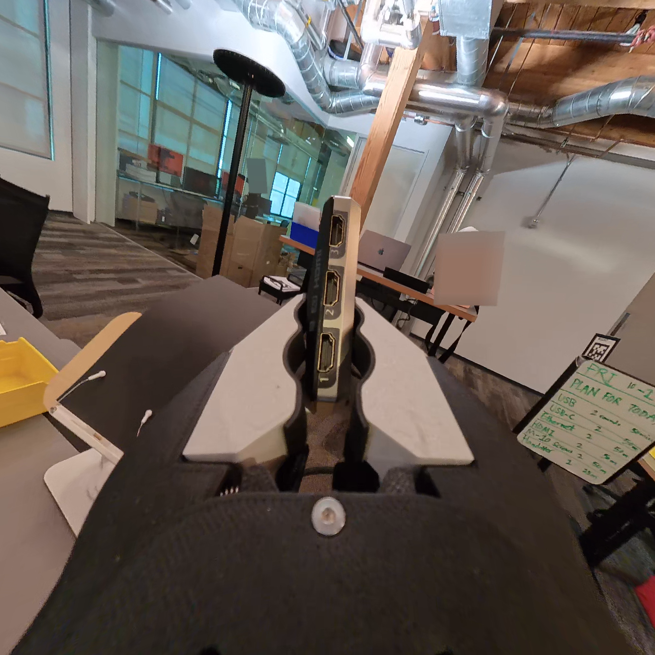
Comparing the point at (x=586, y=515) with the hdmi switch @ (x=335, y=294), the object at greater depth is the point at (x=586, y=515).
In this image, the depth of the point at (x=438, y=97) is roughly 2.31 m.
The point at (x=66, y=410) is at a depth of 0.50 m.
In camera coordinates, the point at (x=635, y=252) has a depth of 3.18 m.
